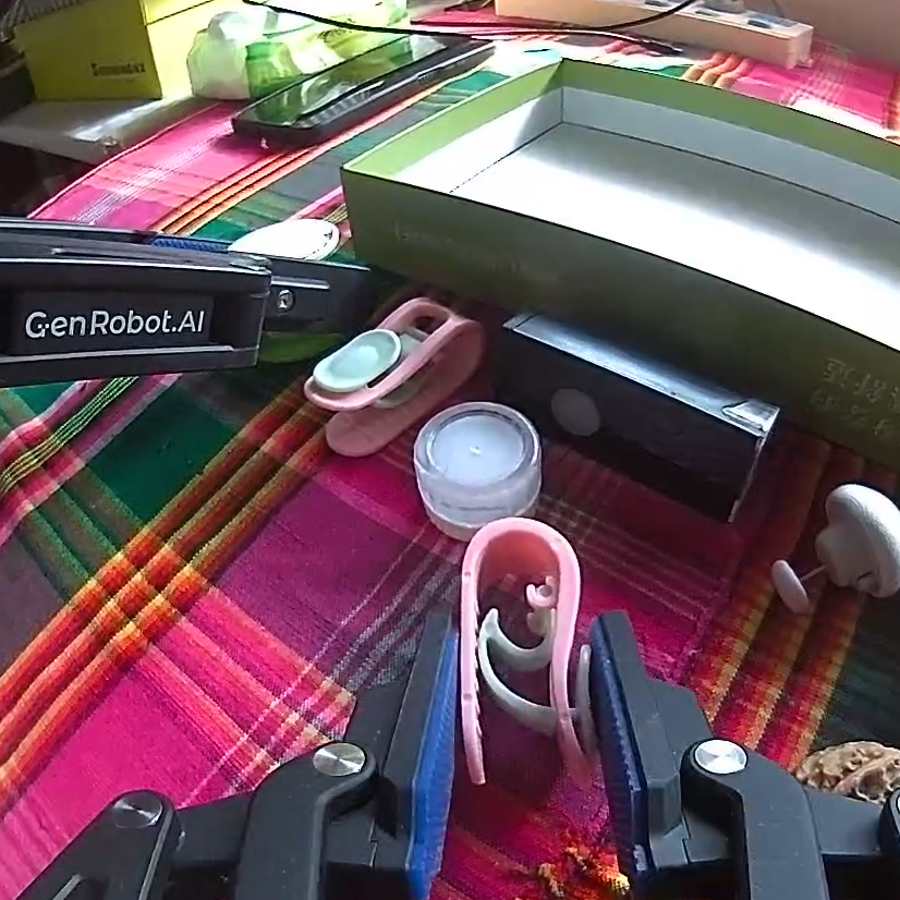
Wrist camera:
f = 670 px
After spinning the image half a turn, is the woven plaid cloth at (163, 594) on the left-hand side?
No
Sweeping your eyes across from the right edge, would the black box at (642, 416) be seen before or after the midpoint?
Before
